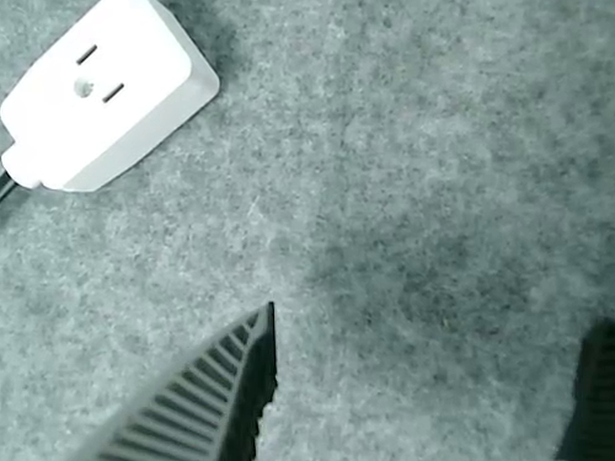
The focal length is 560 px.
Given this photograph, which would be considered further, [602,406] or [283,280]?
[283,280]

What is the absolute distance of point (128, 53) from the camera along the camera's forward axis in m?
0.107

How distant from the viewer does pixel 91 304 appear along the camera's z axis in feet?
0.425

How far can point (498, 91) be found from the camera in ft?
0.370

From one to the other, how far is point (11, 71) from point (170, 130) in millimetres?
43

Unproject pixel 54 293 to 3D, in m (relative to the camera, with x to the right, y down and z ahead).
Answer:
(-0.058, 0.014, 0.131)

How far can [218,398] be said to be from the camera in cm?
9.2

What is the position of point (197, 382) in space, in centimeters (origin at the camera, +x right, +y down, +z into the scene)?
(-1.8, 2.5, 9.4)

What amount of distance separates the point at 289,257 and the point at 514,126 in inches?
2.13

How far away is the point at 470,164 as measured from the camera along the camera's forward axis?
114mm

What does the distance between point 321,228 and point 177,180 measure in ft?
0.111

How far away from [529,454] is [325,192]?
0.068m

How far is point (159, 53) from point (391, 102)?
1.86 inches

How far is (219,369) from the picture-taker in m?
0.096

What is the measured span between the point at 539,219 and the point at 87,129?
0.092 m

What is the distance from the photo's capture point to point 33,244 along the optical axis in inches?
5.17

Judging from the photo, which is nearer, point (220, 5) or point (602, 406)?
point (602, 406)

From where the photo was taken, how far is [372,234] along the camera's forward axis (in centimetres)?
11.8

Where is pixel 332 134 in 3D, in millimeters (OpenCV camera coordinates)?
(5, -20, 118)

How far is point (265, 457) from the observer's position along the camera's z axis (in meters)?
0.125
